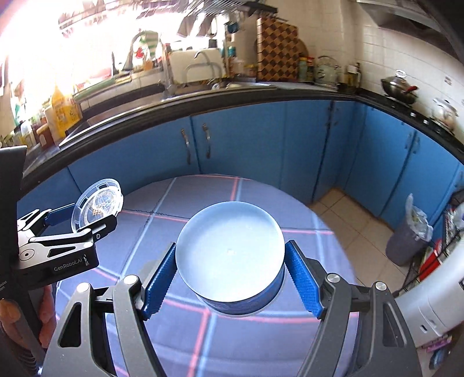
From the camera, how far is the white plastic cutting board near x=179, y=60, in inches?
approximately 26.0 in
